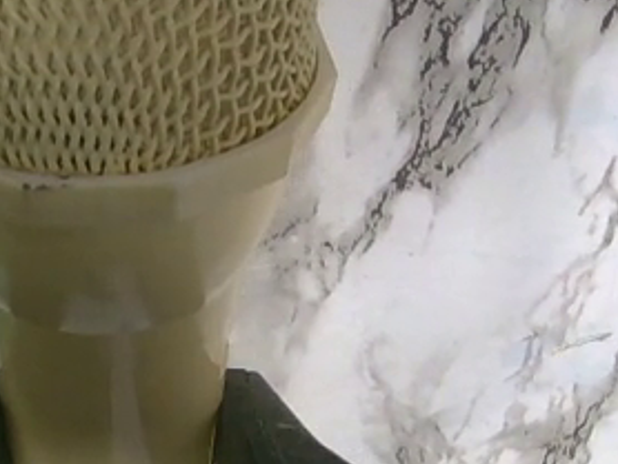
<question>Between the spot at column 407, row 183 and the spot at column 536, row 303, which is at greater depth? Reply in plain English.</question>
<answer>Measured from the camera, the farther of the spot at column 407, row 183 and the spot at column 536, row 303 is the spot at column 536, row 303.</answer>
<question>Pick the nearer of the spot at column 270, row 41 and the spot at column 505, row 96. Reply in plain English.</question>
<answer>When the spot at column 270, row 41 and the spot at column 505, row 96 are compared by distance to the camera, the closer is the spot at column 270, row 41.</answer>
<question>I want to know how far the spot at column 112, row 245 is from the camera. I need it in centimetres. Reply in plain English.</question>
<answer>The depth of the spot at column 112, row 245 is 8.7 cm.</answer>
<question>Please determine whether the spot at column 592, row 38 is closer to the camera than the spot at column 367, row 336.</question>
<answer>Yes.</answer>
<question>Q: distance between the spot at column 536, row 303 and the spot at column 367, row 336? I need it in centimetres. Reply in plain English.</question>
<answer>As the crow flies, the spot at column 536, row 303 to the spot at column 367, row 336 is 3.3 cm.</answer>
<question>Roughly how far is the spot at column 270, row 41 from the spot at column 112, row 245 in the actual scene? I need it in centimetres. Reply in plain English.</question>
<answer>The spot at column 112, row 245 lies at a distance from the spot at column 270, row 41 of about 2.5 cm.</answer>
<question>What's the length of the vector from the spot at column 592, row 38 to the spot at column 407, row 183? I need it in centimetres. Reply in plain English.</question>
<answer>Taking depth into account, the spot at column 592, row 38 and the spot at column 407, row 183 are 3.4 cm apart.</answer>
